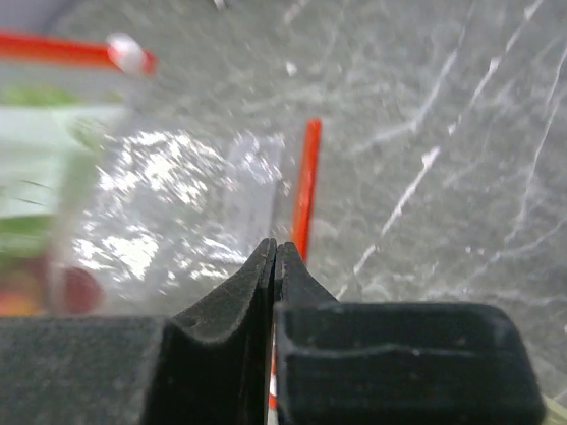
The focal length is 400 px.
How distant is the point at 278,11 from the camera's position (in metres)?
0.459

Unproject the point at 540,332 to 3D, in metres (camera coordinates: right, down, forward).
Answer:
(0.205, 0.096, 0.314)

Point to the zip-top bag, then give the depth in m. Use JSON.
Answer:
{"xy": [169, 208], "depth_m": 0.413}

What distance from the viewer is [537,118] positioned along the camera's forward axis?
1.190ft

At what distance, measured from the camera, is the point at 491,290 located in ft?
1.082

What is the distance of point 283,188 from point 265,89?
0.118 metres

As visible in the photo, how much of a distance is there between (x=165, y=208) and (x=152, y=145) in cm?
7.8

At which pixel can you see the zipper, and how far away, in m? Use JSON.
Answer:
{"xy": [306, 185], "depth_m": 0.389}

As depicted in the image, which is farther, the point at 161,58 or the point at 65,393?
the point at 161,58

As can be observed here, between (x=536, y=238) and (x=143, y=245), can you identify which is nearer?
(x=536, y=238)

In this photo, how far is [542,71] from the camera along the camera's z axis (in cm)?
37.5

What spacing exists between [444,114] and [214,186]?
239 millimetres

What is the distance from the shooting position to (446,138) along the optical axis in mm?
375

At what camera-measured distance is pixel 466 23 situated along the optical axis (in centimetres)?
40.6

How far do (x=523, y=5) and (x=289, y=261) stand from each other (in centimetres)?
43.9

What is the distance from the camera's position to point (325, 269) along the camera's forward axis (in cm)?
36.3

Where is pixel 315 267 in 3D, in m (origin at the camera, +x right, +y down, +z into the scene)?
(0.029, 0.050, 0.366)

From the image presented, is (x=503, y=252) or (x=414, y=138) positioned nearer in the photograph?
(x=503, y=252)

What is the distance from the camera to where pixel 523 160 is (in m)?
0.355
